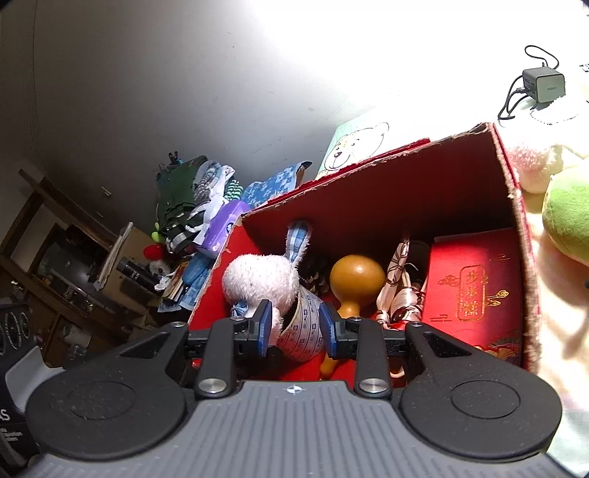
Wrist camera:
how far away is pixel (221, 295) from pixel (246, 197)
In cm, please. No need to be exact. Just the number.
56
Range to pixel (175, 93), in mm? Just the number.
694
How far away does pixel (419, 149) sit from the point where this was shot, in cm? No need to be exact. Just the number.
18
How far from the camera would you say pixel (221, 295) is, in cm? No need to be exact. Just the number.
30
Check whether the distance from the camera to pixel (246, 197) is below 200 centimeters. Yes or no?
Yes.
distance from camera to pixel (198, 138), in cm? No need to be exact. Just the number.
84
